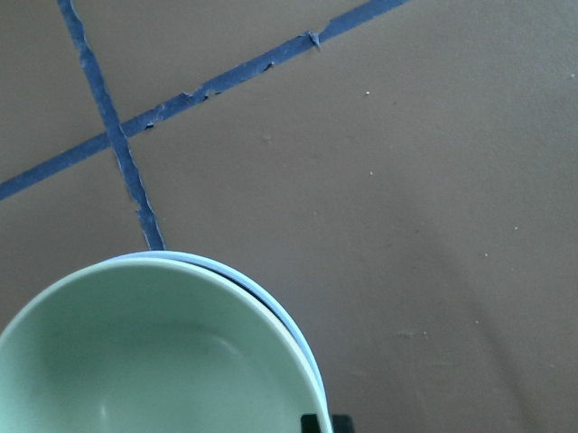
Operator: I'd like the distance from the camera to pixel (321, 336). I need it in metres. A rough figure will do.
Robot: about 0.22 metres
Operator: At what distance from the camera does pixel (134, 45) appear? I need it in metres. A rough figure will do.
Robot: about 0.25 metres
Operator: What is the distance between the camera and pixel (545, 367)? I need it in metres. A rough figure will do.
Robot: about 0.20 metres
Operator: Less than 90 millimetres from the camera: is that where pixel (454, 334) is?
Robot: no
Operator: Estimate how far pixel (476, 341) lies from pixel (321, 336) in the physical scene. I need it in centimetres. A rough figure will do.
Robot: about 8 centimetres
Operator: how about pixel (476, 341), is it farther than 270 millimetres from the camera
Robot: no
